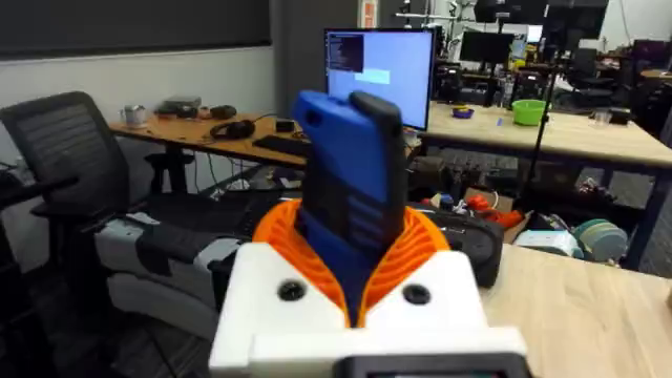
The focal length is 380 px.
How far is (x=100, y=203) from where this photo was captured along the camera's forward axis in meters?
1.63

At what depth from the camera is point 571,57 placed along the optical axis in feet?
19.57

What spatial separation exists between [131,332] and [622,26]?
285.02 inches

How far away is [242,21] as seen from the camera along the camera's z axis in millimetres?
2675

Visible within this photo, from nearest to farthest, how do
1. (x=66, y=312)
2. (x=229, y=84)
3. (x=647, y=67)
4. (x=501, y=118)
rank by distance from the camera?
(x=66, y=312)
(x=501, y=118)
(x=229, y=84)
(x=647, y=67)

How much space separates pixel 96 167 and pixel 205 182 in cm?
103.3

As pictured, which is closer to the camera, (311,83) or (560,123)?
(560,123)

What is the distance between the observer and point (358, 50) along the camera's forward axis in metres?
1.50

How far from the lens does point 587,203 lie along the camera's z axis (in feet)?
6.75

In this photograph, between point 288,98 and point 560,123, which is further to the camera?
point 288,98

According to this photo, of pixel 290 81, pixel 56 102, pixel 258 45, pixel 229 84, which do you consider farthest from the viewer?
pixel 290 81

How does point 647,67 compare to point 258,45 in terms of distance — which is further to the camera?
point 647,67

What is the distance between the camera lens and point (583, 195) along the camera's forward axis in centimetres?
208.1

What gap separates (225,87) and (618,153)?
2.33 meters

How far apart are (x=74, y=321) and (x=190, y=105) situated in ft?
3.79

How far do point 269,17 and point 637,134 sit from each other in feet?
8.44

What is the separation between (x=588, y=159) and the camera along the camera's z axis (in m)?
1.82

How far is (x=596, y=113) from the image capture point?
95.33 inches

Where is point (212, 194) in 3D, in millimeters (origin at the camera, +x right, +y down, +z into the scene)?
(-900, 79, 2701)

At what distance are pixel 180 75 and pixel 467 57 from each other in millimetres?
3075

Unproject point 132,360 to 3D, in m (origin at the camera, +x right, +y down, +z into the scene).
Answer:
(-0.802, 0.685, 1.480)

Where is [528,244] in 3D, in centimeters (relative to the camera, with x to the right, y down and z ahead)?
(42.1, 13.6, 85.9)

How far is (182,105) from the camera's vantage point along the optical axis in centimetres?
207.3
